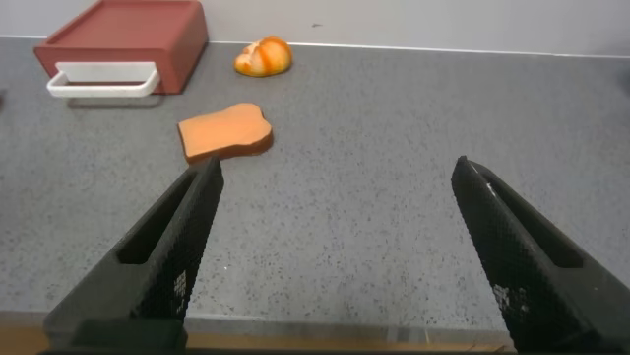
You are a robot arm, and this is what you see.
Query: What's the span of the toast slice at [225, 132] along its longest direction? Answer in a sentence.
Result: It's 11.7 cm long.
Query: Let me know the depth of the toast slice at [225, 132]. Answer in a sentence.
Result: It's 42.3 cm away.
